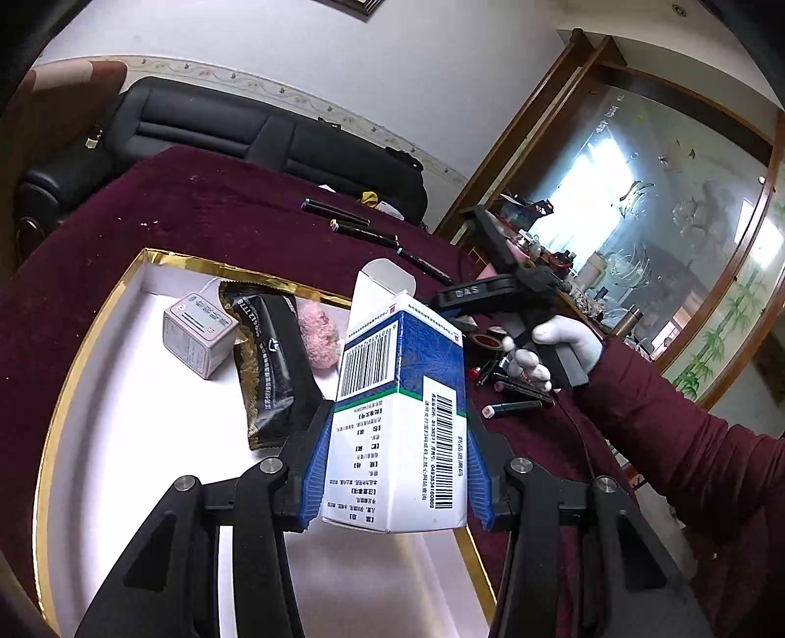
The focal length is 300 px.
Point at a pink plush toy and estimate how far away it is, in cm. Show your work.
Location: (317, 329)
Opposite edges: (311, 303), (328, 367)
Apparent span = √((328 - 311)² + (367 - 303)²) = 66 px
True span ≈ 5.5 cm
Depth = focal length × true span / apparent span = 300 × 5.5 / 66 = 25.0 cm
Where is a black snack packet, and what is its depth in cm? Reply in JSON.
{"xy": [282, 395], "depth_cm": 17.9}
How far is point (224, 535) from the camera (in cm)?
11.7
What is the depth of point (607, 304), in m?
1.065
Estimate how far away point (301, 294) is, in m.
0.251
